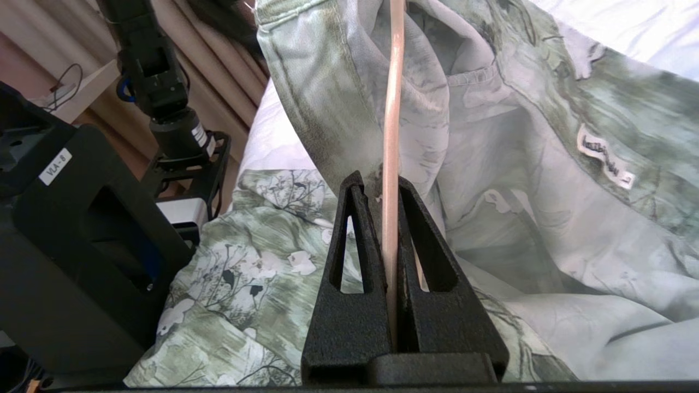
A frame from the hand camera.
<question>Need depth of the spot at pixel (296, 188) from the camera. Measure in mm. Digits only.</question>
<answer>441</answer>
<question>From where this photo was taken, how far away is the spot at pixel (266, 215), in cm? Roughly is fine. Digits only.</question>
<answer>44</answer>
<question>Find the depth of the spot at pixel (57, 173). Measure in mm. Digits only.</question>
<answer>294</answer>
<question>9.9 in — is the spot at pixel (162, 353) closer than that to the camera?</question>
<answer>no</answer>
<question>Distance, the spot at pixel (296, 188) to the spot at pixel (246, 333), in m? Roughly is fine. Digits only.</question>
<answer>0.18</answer>
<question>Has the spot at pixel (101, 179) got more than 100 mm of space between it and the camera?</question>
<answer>yes</answer>
